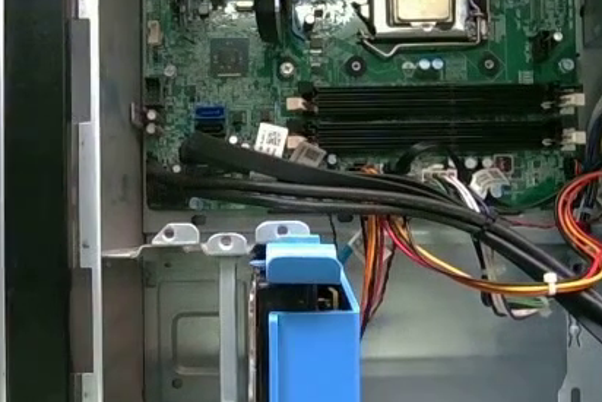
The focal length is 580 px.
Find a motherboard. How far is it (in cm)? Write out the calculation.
Location: (345, 19)
Opposite edges: (145, 37), (576, 37)
Size in the image = 576 − 145 = 431 px
True size ≈ 24.5 cm
Depth = focal length × true size / size in the image = 580 × 24.5 / 431 = 33.0 cm
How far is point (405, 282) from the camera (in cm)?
34.0
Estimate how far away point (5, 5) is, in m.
0.170
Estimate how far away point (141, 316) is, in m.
0.331
